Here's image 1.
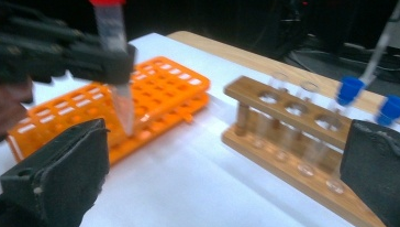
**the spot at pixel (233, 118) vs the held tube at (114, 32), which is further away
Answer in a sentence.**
The spot at pixel (233, 118) lies farther out.

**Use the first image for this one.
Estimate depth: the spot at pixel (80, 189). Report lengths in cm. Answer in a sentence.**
I'd estimate 7.2 centimeters.

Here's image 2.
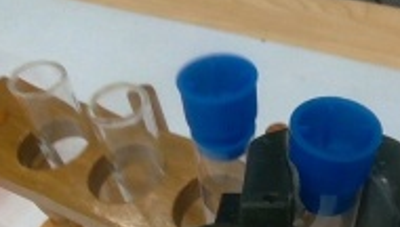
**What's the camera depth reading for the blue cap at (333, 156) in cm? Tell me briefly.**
Around 6.9 centimeters.

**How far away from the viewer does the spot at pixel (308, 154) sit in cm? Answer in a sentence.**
Its depth is about 7.0 centimeters.

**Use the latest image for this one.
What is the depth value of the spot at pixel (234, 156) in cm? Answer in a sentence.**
It's about 8.8 centimeters away.

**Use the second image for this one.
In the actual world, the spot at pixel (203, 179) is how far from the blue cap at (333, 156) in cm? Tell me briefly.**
approx 3.5 centimeters

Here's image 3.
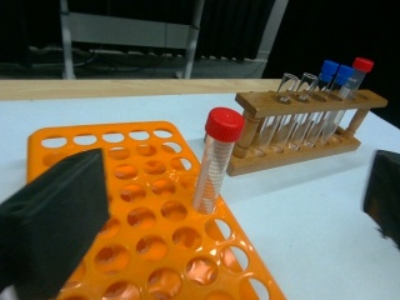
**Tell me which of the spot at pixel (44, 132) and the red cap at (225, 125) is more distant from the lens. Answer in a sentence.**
The spot at pixel (44, 132) lies farther out.

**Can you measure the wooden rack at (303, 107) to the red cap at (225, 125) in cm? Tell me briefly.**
Looks like 16.8 centimeters.

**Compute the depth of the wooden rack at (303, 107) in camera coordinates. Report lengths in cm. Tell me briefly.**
Roughly 28.3 centimeters.

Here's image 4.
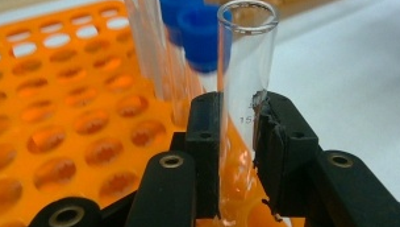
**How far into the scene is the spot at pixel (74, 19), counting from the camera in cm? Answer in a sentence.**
The spot at pixel (74, 19) sits about 23.1 centimeters away.

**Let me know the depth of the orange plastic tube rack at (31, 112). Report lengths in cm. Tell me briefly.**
Somewhere near 15.9 centimeters.

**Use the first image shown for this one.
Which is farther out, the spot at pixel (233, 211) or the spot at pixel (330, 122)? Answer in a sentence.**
The spot at pixel (233, 211) lies farther out.

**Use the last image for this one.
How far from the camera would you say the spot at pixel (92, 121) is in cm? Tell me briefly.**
Approximately 15.4 centimeters.

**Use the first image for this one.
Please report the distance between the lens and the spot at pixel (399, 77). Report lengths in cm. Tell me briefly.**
156.4 centimeters from the camera.

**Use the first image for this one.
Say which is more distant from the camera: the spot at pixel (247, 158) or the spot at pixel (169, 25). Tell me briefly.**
Probably the spot at pixel (169, 25).

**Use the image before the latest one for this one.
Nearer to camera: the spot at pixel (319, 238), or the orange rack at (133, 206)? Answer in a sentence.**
That's the orange rack at (133, 206).

